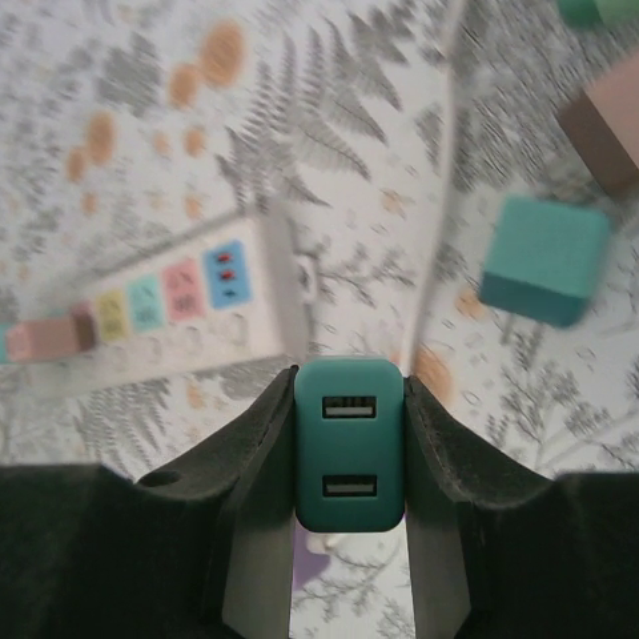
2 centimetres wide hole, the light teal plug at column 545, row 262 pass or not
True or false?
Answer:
false
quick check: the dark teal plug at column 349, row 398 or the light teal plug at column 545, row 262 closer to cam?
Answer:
It's the dark teal plug.
